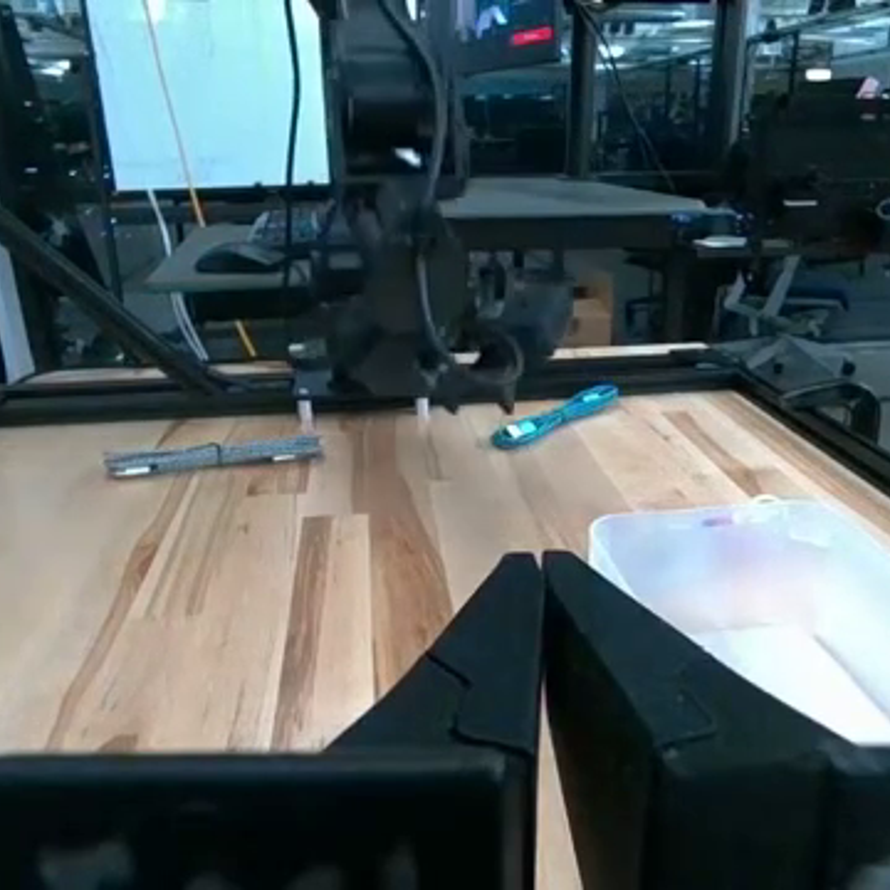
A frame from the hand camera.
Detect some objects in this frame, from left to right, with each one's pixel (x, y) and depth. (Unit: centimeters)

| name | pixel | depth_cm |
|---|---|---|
| gray metal tool | [147, 463] | 60.5 |
| whiteboard | [226, 63] | 263.2 |
| black computer mouse | [231, 258] | 106.9 |
| black office chair | [794, 317] | 356.7 |

